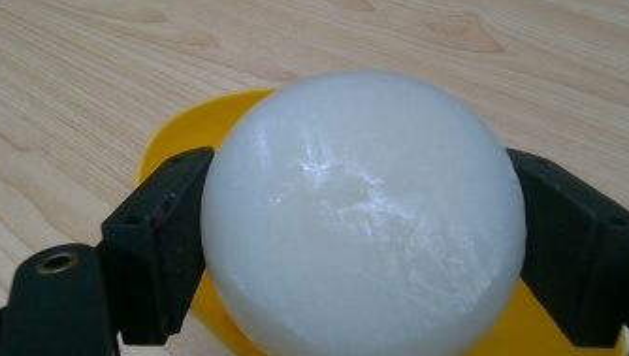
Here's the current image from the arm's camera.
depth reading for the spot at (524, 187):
0.085 meters.
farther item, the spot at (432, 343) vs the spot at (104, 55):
The spot at (104, 55).
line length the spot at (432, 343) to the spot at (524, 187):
0.039 meters.
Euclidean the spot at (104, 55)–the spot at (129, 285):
0.182 meters.
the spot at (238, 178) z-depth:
0.079 meters.
